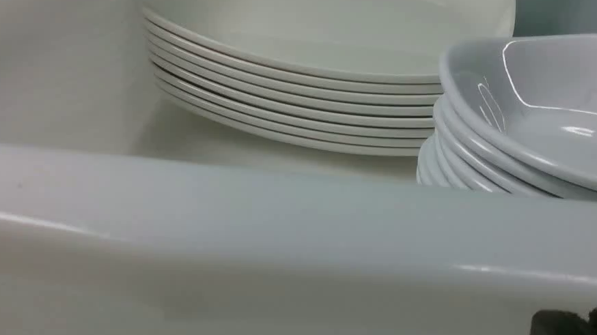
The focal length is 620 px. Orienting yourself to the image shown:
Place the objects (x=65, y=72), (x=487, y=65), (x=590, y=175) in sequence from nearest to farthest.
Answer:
(x=590, y=175) < (x=487, y=65) < (x=65, y=72)

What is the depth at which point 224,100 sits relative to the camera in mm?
377

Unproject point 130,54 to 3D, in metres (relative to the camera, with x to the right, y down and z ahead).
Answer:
(-0.103, -0.069, 0.393)

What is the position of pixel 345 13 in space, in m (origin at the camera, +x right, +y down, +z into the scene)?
(0.036, -0.117, 0.472)

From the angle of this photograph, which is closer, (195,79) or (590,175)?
(590,175)

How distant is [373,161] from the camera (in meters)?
0.392

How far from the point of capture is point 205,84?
1.234 feet

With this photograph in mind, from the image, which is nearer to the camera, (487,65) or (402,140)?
(487,65)

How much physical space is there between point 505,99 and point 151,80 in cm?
24.8

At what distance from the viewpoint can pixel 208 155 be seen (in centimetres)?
40.6

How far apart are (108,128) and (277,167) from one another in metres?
0.103

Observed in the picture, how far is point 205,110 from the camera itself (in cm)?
39.0

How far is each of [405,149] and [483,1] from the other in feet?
0.558

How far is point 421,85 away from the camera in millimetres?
343

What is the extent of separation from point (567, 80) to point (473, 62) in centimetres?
5.1

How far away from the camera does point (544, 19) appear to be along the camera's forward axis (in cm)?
57.1

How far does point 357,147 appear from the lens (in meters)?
0.371

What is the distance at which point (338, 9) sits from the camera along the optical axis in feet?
1.561

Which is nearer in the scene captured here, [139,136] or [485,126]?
[485,126]

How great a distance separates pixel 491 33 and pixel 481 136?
26.3 centimetres

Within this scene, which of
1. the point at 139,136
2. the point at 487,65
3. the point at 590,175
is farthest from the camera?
the point at 139,136

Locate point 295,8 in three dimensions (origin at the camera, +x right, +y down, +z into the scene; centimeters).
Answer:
(-0.2, -12.0, 47.7)

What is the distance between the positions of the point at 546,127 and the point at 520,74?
0.085 ft
